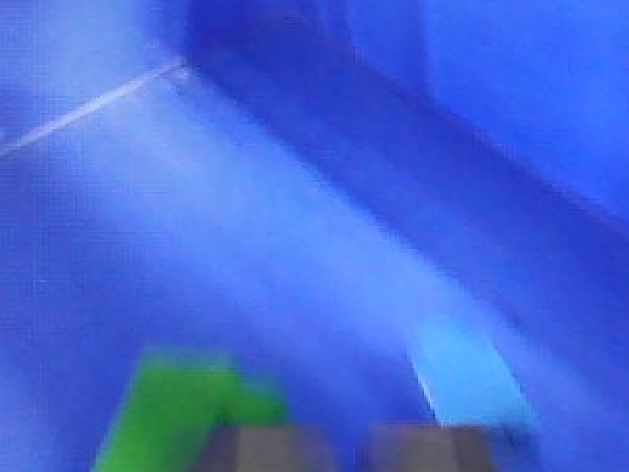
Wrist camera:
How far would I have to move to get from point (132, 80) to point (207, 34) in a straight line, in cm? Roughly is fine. 5 cm.
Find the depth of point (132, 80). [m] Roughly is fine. 0.56 m.
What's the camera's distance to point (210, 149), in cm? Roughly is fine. 52 cm.
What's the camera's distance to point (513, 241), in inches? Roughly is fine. 18 in.
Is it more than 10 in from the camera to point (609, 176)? Yes.
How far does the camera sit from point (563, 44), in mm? 415 mm.
